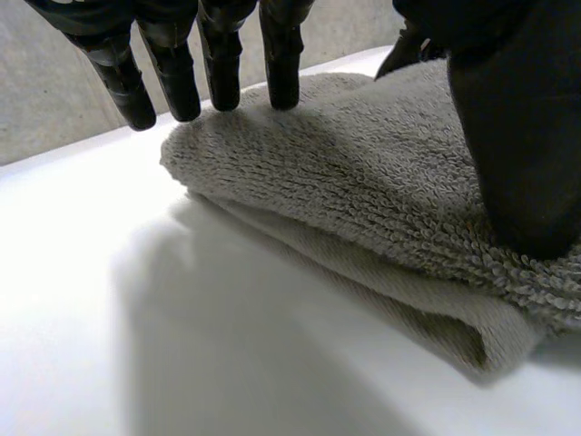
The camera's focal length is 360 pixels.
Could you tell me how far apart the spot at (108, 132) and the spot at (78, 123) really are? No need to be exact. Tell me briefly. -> Just about 0.04 meters.
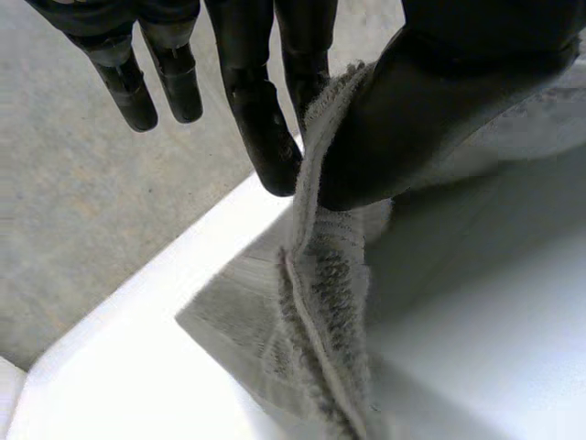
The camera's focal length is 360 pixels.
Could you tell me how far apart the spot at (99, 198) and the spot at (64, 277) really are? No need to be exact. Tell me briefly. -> Just about 0.15 meters.
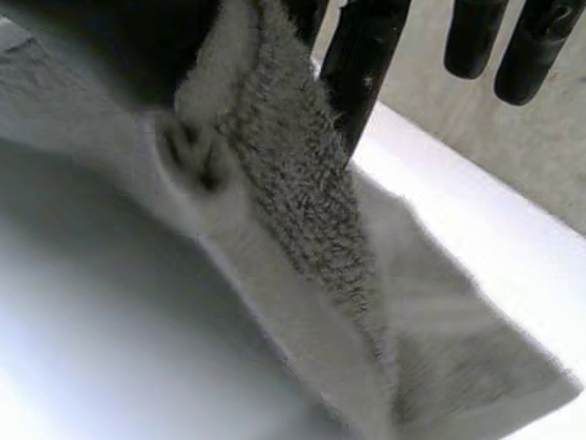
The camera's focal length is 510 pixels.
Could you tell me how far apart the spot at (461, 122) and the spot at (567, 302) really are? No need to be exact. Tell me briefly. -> Just about 0.32 meters.
